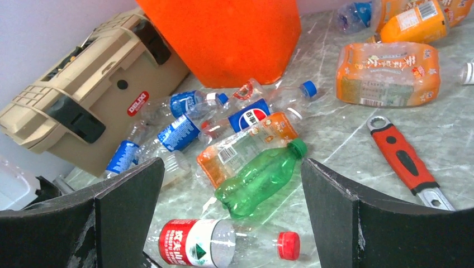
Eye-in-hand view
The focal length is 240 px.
Suppose each object is pasted where the other one was. Is the orange juice bottle at [418, 25] now to the right or left of the green bottle at [265, 174]? left
From the camera's view, is the claim 'the green bottle at [265, 174] is not right of the orange juice bottle at [418, 25]' mistaken? no
